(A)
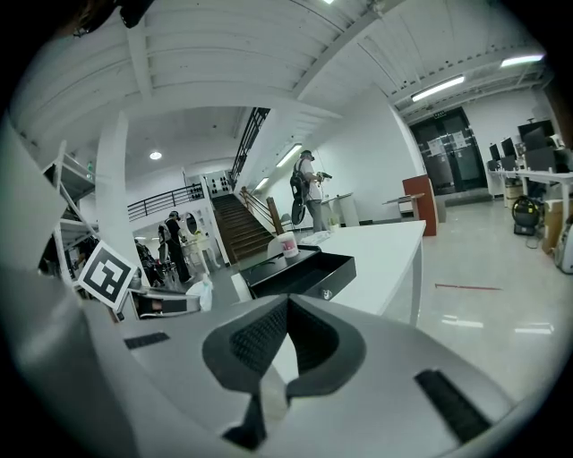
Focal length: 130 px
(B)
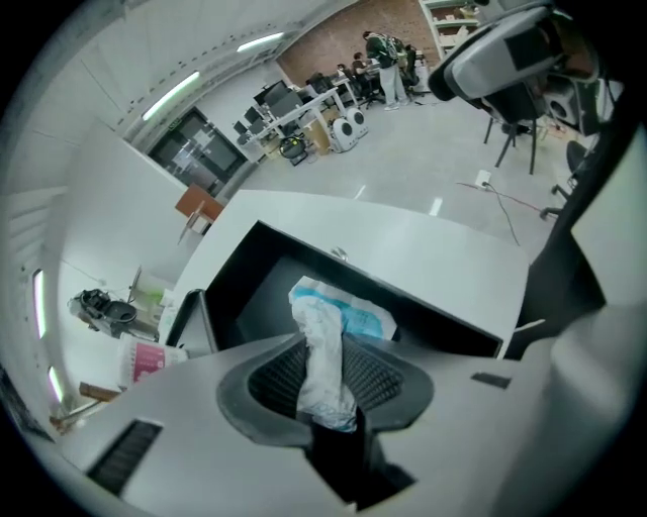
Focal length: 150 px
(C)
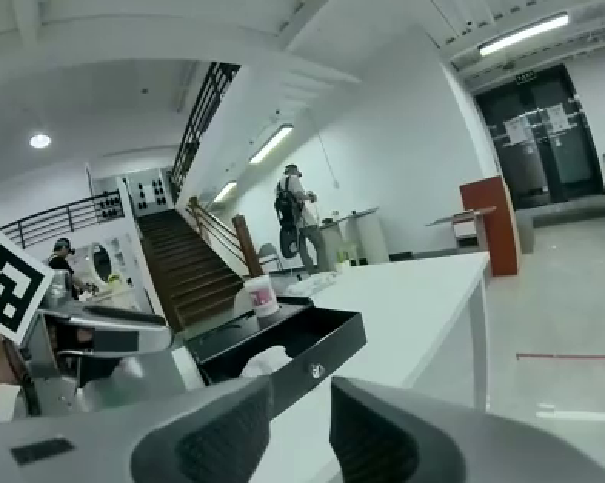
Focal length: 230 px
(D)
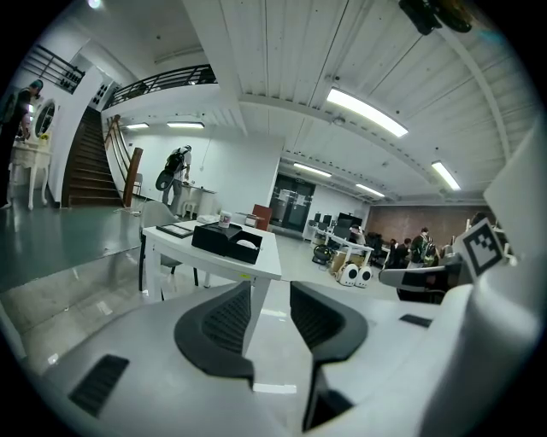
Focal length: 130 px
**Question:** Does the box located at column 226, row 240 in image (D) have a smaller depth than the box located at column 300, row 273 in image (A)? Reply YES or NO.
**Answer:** NO

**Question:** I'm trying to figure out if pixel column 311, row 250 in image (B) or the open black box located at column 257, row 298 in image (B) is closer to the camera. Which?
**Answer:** pixel column 311, row 250 in image (B)

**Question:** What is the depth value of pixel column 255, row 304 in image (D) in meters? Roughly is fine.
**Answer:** ~0.4 m

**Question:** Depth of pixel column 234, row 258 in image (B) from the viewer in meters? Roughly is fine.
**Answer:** ~0.2 m

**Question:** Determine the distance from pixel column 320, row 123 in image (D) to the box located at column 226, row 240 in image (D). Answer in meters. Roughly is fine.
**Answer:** ~2.9 m

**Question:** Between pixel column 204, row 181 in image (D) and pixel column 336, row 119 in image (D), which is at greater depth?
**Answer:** pixel column 204, row 181 in image (D)

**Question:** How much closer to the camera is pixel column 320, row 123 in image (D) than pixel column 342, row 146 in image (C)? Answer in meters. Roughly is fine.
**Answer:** 1.2 m

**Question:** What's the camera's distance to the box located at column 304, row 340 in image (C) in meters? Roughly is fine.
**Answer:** ~0.4 m

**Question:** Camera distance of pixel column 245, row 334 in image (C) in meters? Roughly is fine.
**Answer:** ~0.4 m

